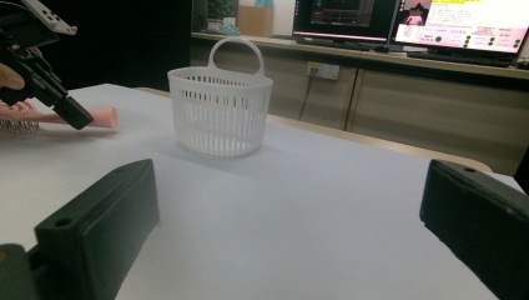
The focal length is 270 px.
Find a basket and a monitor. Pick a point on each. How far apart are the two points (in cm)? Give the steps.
Basket: pixel (221, 96), depth ~ 31.1 cm
Monitor: pixel (341, 21), depth ~ 165.9 cm
Offset across the image ~ 89.2 cm
Depth offset = 165.9 - 31.1 = 134.8 cm
Total distance = sqrt(offset across the image**2 + depth offset**2) = sqrt(89.2**2 + 134.8**2) = 161.6 cm
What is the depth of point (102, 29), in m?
1.20
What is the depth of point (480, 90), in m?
1.24
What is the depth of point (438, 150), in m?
1.40
